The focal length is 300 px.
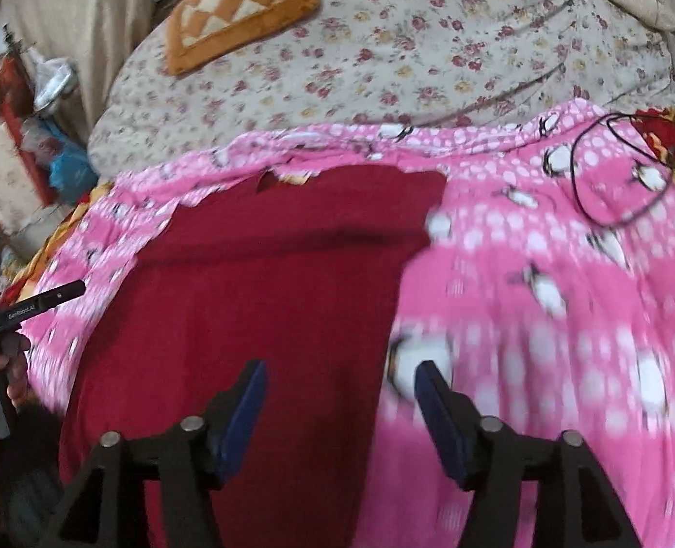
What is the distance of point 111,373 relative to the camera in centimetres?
22.3

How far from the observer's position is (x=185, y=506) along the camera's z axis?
0.042m

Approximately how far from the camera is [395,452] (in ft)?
0.431

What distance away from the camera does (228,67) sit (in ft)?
1.598

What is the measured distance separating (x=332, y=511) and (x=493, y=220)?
243 mm

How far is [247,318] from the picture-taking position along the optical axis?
22.2 centimetres

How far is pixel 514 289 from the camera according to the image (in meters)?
0.167

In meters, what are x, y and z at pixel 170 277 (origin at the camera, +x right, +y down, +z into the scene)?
(-0.191, 0.003, 0.302)

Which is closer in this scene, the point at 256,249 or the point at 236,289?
the point at 236,289

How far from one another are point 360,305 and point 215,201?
351 millimetres

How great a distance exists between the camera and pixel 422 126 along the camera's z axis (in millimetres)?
394

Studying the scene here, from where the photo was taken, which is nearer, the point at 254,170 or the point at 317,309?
the point at 317,309

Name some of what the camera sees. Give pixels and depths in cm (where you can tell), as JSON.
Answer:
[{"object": "floral bedspread", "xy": [400, 54], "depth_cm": 38.3}, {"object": "pink sheet", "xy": [570, 320], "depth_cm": 14.0}, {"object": "red garment", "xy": [264, 296], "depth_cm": 23.4}, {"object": "black cable", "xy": [608, 170]}, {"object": "orange checked cushion", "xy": [240, 10]}]

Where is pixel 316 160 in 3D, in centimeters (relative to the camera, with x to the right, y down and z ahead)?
(-3.3, -18.4, 45.7)

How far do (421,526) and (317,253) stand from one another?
8.50 inches

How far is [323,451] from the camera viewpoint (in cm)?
14.0

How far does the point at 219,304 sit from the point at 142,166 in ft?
2.197

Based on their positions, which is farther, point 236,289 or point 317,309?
point 236,289
